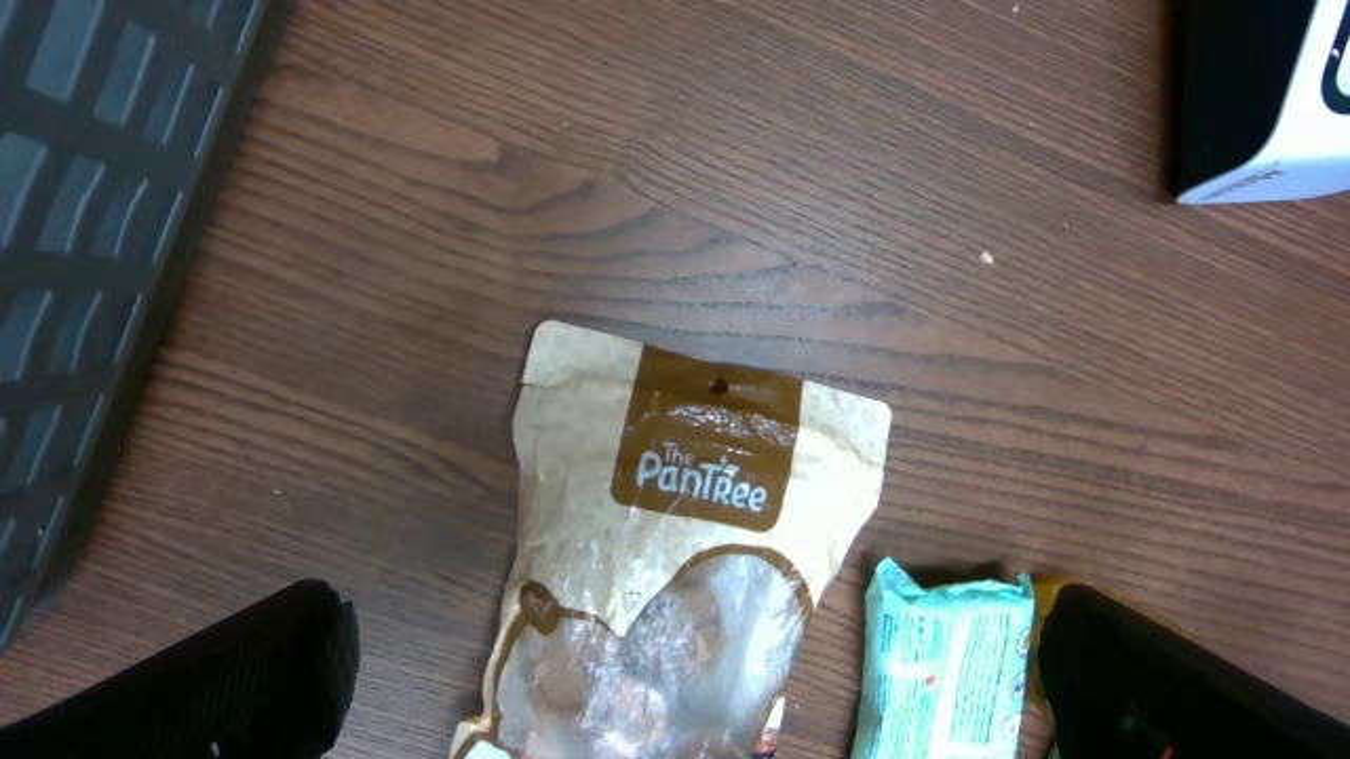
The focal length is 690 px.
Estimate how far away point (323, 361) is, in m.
0.28
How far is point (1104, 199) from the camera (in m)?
0.32
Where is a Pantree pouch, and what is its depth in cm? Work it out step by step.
Pixel: (701, 464)
Edges: (518, 542), (817, 599)
Apparent span = sqrt((817 - 518)**2 + (599 - 542)**2) = 304 px
Real span ~ 12.7 cm
Distance = focal length * real span / apparent span = 690 * 12.7 / 304 = 28.8 cm
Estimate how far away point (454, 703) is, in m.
0.29
